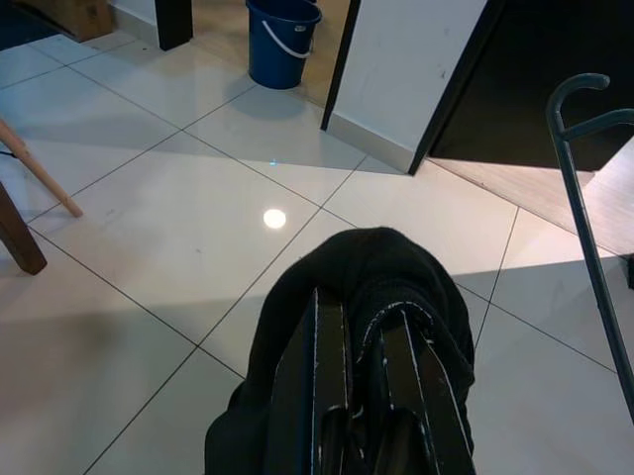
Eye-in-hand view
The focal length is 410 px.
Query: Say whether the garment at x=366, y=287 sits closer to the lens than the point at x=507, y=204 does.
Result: yes
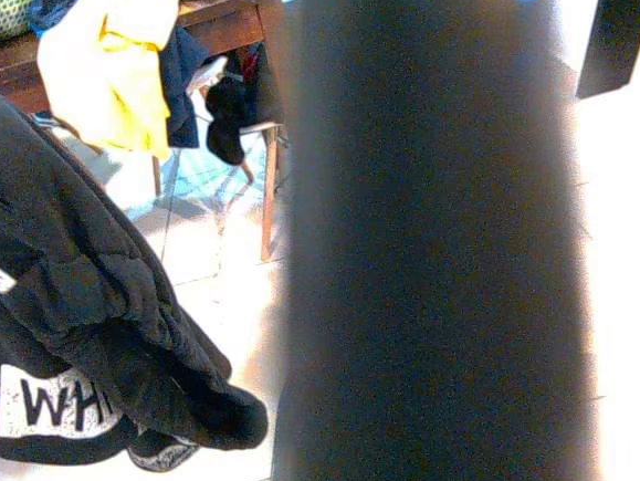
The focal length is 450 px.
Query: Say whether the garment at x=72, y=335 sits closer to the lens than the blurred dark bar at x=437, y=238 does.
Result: no
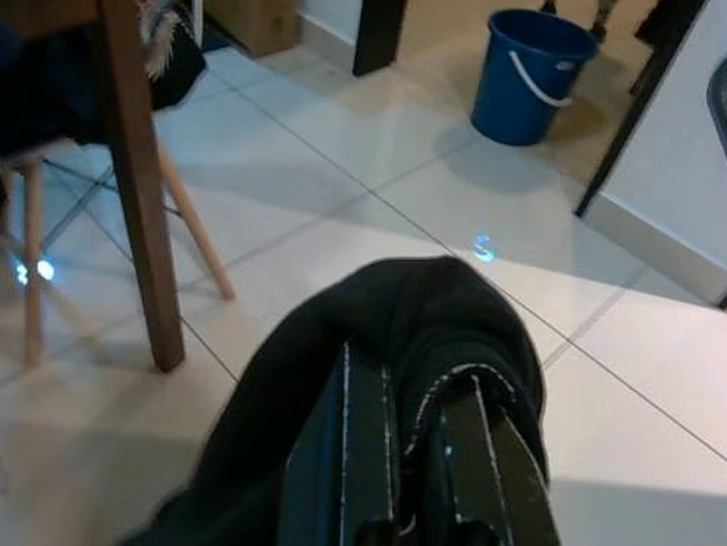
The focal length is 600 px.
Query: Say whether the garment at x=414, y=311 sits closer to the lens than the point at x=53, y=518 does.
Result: yes
